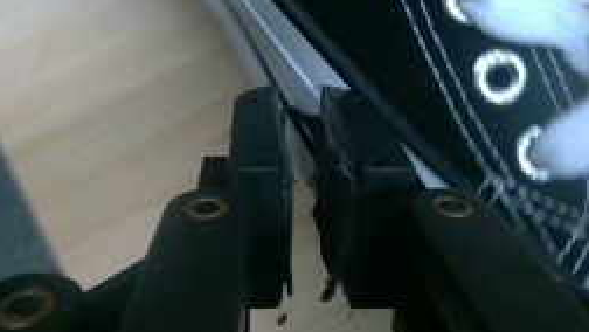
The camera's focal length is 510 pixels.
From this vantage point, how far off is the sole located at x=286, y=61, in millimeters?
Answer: 130 millimeters.
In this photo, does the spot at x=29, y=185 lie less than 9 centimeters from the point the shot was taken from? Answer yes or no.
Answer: No.
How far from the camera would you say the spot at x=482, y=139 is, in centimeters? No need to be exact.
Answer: That's 14 centimeters.
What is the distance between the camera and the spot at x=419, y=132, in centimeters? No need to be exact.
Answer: That's 14 centimeters.
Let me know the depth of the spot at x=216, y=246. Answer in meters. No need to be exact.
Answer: About 0.07 meters.
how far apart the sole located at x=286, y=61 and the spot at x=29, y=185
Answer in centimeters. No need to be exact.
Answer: Somewhere around 10 centimeters.
